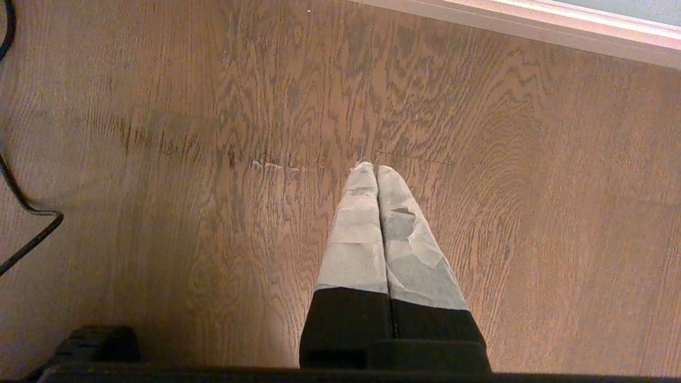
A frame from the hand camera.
The depth of pixel (385, 88) is 56.7 cm.
Taking depth into account, pixel (42, 143) and pixel (127, 21) are 24.3 cm apart.
Pixel (127, 21) has a depth from the camera of 54.1 cm.
The photo places pixel (611, 43) at a depth of 55.0 cm.
Seen from the camera, pixel (42, 143) lies at a depth of 55.1 cm.
